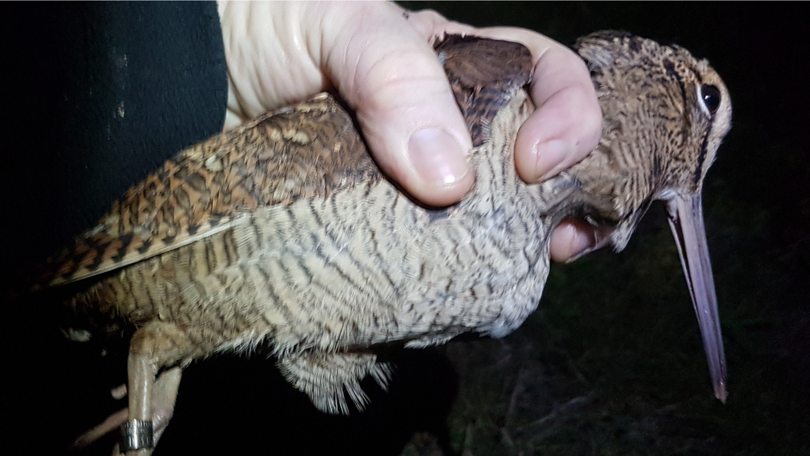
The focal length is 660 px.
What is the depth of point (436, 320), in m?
0.226
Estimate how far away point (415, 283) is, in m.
0.216
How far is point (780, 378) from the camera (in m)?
0.266
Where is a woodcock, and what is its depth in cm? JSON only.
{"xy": [372, 241], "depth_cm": 20.8}
